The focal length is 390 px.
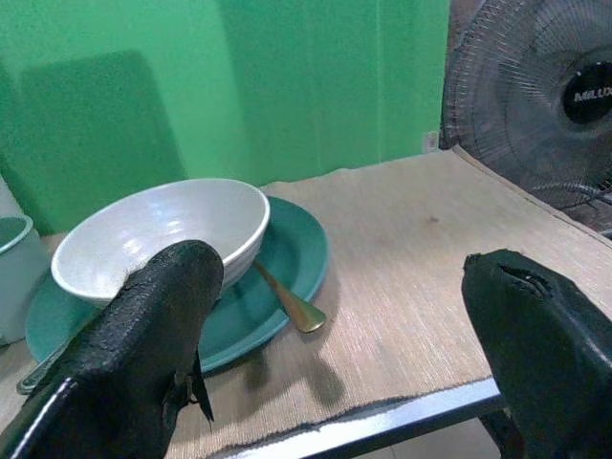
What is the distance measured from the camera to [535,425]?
0.072 metres

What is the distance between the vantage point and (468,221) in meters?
0.374

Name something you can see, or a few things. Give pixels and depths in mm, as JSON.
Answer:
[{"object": "gold spoon", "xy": [286, 301], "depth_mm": 255}]

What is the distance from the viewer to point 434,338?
0.260 metres

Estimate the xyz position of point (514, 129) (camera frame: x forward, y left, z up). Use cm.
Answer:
(66.7, -35.1, 17.0)

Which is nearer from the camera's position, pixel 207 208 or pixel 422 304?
pixel 422 304

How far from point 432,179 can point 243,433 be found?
339 mm

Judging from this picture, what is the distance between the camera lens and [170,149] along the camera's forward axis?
442 mm

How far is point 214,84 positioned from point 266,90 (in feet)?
0.182

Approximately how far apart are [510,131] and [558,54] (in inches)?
5.17

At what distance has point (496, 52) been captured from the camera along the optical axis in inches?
24.22

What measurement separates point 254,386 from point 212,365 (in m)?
0.034

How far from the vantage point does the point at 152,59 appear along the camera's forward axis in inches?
15.47

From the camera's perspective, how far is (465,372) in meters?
0.237

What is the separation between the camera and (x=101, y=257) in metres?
0.307

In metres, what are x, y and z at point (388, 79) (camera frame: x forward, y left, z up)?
(0.456, -0.092, 0.174)

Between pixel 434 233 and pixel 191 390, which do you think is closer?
pixel 191 390

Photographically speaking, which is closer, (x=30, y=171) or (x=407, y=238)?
(x=407, y=238)
